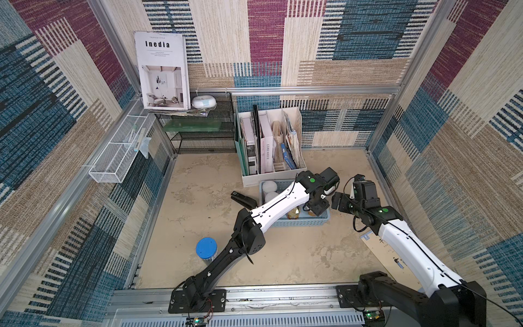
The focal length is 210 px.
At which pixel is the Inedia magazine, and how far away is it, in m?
(164, 66), 0.782 m
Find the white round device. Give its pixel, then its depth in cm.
(199, 101), 89.6 cm
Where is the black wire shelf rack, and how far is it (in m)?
(212, 133), 1.180 m
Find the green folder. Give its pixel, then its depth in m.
(241, 145), 0.867 m
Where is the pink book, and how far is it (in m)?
(266, 129), 0.964 m
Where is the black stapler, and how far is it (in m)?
(247, 202), 0.961 m
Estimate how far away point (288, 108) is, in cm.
105.9
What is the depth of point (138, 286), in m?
0.79
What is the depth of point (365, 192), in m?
0.63
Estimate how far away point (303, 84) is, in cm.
96.3
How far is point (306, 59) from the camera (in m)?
0.87
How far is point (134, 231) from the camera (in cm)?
89.7
